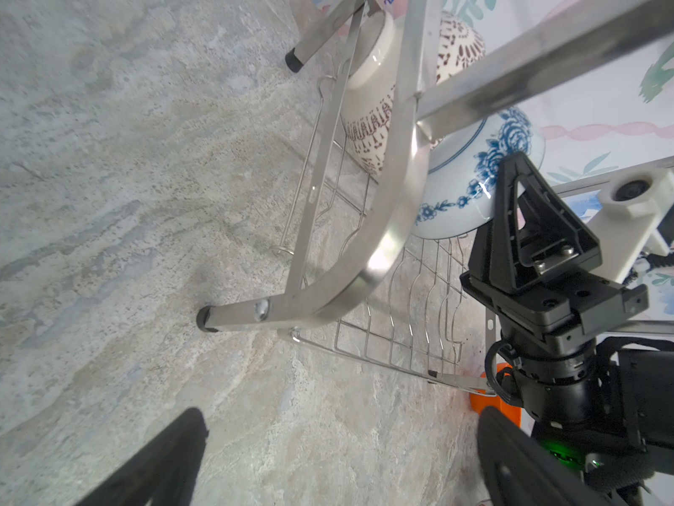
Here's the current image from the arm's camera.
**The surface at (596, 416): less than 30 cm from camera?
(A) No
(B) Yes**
(B) Yes

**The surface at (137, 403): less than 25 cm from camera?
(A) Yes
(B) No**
(A) Yes

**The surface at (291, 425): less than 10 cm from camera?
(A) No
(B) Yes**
(A) No

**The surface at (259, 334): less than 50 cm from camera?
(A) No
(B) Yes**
(B) Yes

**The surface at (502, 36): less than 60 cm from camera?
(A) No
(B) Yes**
(B) Yes

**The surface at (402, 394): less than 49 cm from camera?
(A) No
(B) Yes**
(B) Yes

